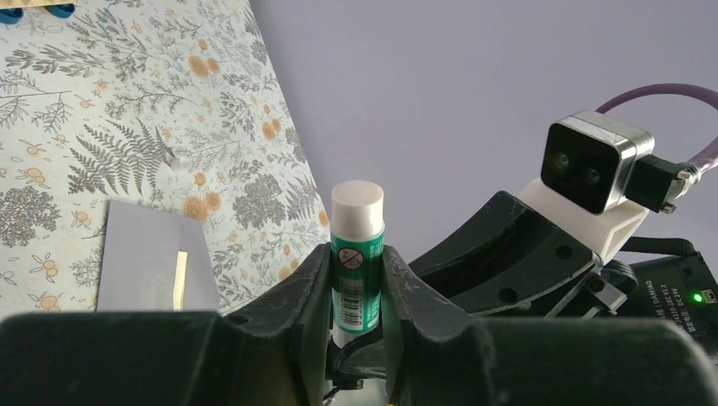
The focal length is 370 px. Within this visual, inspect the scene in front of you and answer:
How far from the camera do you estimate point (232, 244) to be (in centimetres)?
58.8

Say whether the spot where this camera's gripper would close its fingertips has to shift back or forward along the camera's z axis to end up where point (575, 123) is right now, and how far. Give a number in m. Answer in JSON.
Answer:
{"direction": "forward", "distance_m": 0.035}

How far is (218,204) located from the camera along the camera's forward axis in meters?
0.58

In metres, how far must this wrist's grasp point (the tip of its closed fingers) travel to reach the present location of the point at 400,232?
0.73

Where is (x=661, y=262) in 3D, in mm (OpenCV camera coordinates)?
(175, 32, 209)

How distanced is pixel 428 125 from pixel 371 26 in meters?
0.25

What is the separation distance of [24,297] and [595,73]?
880 mm

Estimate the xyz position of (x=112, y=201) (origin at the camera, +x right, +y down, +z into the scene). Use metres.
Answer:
(-0.294, -0.006, 0.427)

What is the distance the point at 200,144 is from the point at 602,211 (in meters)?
0.56

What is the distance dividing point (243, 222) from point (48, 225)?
28.1cm

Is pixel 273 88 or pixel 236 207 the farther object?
pixel 273 88

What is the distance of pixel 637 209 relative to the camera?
181 mm

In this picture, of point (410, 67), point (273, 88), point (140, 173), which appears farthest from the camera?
point (273, 88)

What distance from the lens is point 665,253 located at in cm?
21.7

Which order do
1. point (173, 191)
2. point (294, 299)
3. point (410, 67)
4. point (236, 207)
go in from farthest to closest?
point (410, 67)
point (236, 207)
point (173, 191)
point (294, 299)

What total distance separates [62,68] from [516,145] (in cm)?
74.1

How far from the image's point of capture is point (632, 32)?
631 mm

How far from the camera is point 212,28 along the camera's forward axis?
68.3 cm

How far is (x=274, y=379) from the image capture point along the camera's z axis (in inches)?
2.25

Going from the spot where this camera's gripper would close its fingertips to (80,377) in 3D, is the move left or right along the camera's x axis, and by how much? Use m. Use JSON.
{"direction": "left", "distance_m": 0.021}

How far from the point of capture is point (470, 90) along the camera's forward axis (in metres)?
0.75

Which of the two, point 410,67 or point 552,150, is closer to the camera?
point 552,150

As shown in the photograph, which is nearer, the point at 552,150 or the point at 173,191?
the point at 552,150

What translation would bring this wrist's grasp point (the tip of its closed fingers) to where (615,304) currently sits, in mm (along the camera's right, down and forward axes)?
(119, 26, 15)

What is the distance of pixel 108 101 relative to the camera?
0.46 m

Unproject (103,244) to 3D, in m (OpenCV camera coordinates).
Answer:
(-0.293, 0.043, 0.410)

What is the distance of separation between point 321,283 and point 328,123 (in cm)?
79.5
